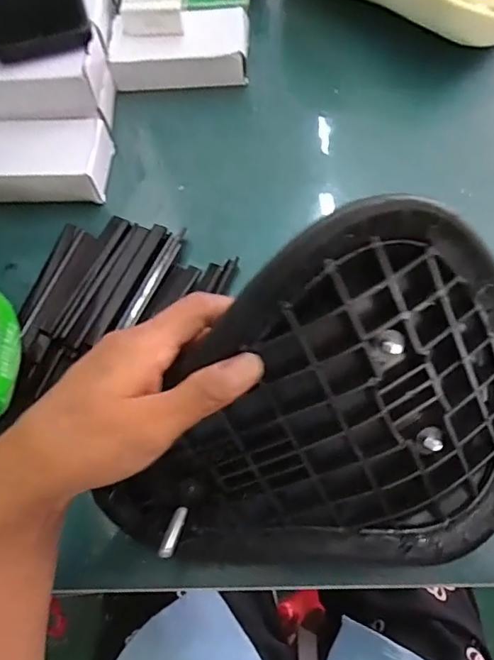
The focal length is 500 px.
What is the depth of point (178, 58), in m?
0.452
